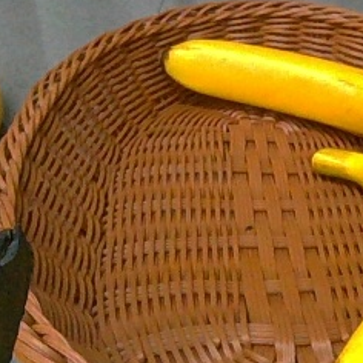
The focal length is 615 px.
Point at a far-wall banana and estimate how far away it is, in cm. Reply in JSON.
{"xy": [300, 91], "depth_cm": 38.1}
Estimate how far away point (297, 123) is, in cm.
40.5
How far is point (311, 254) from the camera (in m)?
0.305
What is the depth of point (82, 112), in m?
0.361
